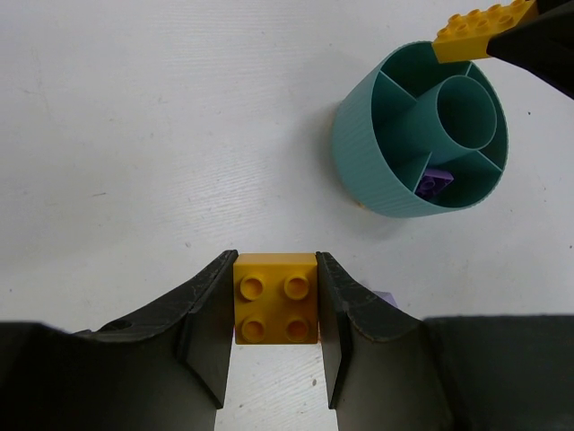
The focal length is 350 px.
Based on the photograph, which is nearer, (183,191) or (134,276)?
(134,276)

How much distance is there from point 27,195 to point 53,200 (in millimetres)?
18

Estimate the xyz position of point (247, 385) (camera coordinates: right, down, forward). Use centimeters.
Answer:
(-3.7, 14.5, 30.8)

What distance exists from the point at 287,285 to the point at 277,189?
0.218m

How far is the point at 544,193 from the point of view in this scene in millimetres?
464

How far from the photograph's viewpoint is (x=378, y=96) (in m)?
0.304

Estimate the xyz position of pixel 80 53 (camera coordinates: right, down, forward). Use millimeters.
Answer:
(-178, -142, 295)

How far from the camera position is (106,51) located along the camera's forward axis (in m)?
0.302

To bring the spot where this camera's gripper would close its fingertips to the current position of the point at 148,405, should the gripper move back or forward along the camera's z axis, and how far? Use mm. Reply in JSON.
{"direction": "back", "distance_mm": 88}

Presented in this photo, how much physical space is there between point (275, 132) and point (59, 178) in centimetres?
19.1

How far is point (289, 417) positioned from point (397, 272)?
0.178 m

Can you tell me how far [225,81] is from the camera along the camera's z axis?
0.335 metres

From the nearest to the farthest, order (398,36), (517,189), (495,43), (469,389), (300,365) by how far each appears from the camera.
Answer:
(469,389), (495,43), (300,365), (398,36), (517,189)

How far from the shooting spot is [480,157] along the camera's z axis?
0.309 meters

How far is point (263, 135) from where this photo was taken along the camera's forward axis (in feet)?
1.118

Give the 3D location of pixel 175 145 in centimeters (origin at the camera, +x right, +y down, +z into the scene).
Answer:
(-10.2, -6.7, 31.2)

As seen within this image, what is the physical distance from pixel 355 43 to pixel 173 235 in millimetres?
288

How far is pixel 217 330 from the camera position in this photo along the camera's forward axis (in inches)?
4.08

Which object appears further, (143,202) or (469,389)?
(143,202)

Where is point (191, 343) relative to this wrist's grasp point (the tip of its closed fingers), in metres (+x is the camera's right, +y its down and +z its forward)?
(-0.016, 0.011, -0.072)

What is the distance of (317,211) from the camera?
0.350 metres

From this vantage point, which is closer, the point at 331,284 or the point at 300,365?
the point at 331,284

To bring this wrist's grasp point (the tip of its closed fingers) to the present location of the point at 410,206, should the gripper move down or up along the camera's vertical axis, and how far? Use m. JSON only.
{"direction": "up", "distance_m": 0.028}

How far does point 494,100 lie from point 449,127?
49 mm

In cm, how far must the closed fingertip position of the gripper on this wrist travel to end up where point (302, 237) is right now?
19.3

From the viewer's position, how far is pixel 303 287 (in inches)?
5.06

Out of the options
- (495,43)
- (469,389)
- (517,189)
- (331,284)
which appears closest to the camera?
(469,389)
